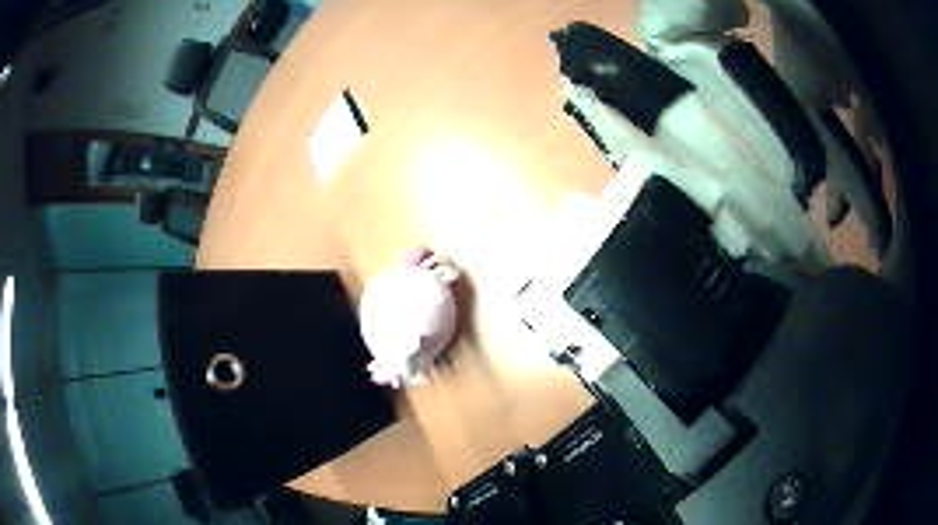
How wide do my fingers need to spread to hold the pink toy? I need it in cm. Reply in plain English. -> Maybe 10.5 cm.
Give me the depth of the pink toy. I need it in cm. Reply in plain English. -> I'd say 26.2 cm.
